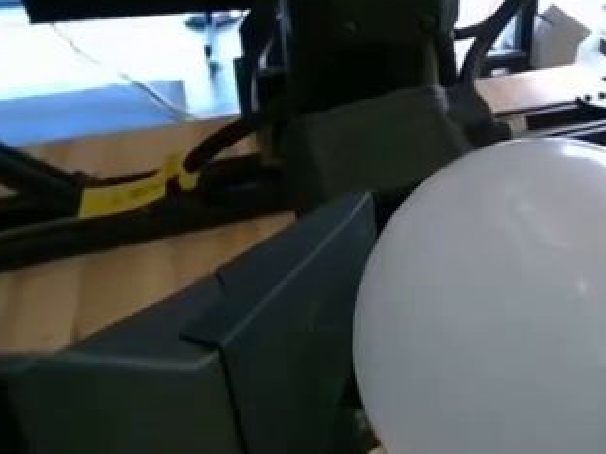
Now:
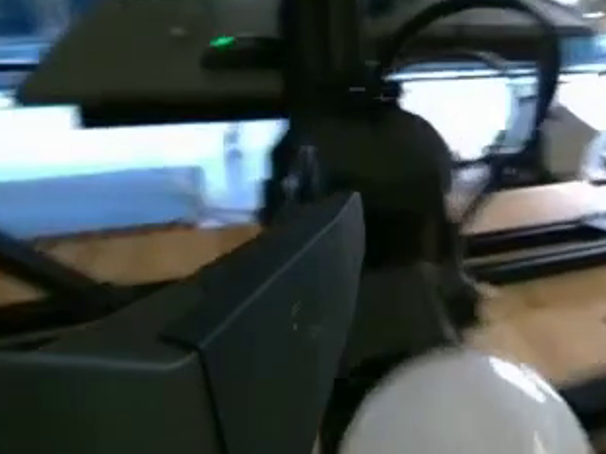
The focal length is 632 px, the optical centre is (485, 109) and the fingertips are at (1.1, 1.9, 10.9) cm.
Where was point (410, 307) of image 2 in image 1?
[425, 137]
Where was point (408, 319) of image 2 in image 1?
[424, 148]
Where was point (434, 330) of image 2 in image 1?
[453, 152]
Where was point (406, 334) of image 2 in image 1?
[425, 165]
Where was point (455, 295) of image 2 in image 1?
[473, 121]
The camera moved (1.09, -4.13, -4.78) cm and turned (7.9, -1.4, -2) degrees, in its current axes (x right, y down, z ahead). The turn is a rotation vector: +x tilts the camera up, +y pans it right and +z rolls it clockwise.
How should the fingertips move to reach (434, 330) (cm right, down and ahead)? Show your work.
Match in image 1: (453, 152)
Lens distortion: small
Without the rotation = (453, 152) rotated by (-7.9, 1.4, 2) degrees = (465, 240)
Disparity in y = 240 - 330 = -90 px
Pixels from centre = 240 - 109 = 131 px
Depth = (focal length × move down - pixels from centre × move ahead) / disparity = (632 × (-4.13) - 131 × (-4.78)) / (-90) = (-2610.16 - (-626.18)) / (-90) = -1983.98 / (-90) = 22.0 cm
Right of the camera = (x - centre x) × depth / focal length = (434 - 485) × 22.0 / 632 = -1.8 cm
Down from the camera = (y - centre y) × depth / focal length = (330 - 109) × 22.0 / 632 = 7.7 cm
From the fingertips = (right, down, depth) - fingertips = (-1.8, 7.7, 22.0) - (1.1, 1.9, 10.9) = (-2.9, 5.8, 11.1) cm
Between the fingers? no
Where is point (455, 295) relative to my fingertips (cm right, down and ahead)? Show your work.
Match in image 1: (473, 121)
Lens distortion: small
Without the rotation = (473, 121) rotated by (-7.9, 1.4, 2) degrees = (486, 209)
Disparity in y = 209 - 295 = -86 px
Pixels from centre = 209 - 109 = 100 px
Depth = (focal length × move down - pixels from centre × move ahead) / disparity = (632 × (-4.13) - 100 × (-4.78)) / (-86) = (-2610.16 - (-478)) / (-86) = -2132.16 / (-86) = 24.8 cm
Right of the camera = (x - centre x) × depth / focal length = (455 - 485) × 24.8 / 632 = -1.2 cm
Down from the camera = (y - centre y) × depth / focal length = (295 - 109) × 24.8 / 632 = 7.3 cm
From the fingertips = (right, down, depth) - fingertips = (-1.2, 7.3, 24.8) - (1.1, 1.9, 10.9) = (-2.3, 5.4, 13.9) cm
Between the fingers? no
